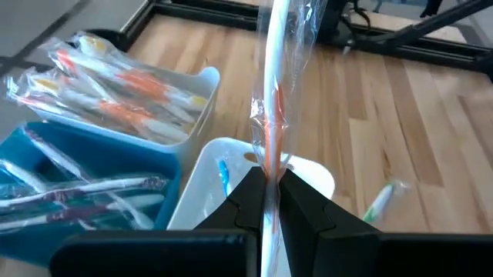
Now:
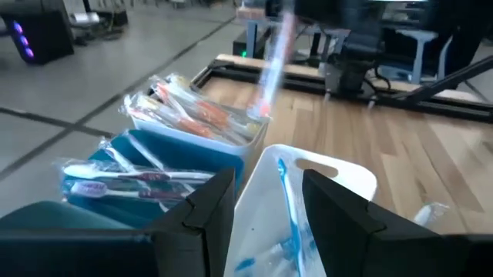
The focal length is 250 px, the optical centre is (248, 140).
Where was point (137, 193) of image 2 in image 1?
[44, 218]
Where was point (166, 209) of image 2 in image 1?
[91, 226]
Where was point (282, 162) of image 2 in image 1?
[224, 165]
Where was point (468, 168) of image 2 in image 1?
[437, 131]
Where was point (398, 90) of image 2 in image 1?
[379, 28]
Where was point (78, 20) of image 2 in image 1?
out of view
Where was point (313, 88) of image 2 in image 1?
hidden
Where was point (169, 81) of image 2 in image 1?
[76, 44]
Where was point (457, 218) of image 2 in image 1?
[416, 196]
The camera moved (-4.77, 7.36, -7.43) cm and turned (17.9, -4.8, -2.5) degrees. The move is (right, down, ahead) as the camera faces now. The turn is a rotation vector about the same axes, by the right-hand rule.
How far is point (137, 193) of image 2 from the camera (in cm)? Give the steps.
In image 1: (44, 218)
Lens distortion: small
With the camera's turn undone = (44, 218) rotated by (-17.9, 4.8, 2.5) degrees = (44, 297)
Parallax in y = 297 − 193 = 104 px
Pixels from centre = 297 − 140 = 157 px
Depth = (focal length × move down − pixels from centre × move ahead) / parallax = (250 × 7.36 − 157 × (-7.43)) / 104 = (1840 − (-1166.51)) / 104 = 3006.51 / 104 = 28.9 cm
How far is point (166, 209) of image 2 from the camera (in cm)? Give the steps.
In image 1: (91, 226)
Lens distortion: small
With the camera's turn undone = (91, 226) rotated by (-17.9, 4.8, 2.5) degrees = (90, 312)
Parallax in y = 312 − 209 = 103 px
Pixels from centre = 312 − 140 = 172 px
Depth = (focal length × move down − pixels from centre × move ahead) / parallax = (250 × 7.36 − 172 × (-7.43)) / 103 = (1840 − (-1277.96)) / 103 = 3117.96 / 103 = 30.3 cm
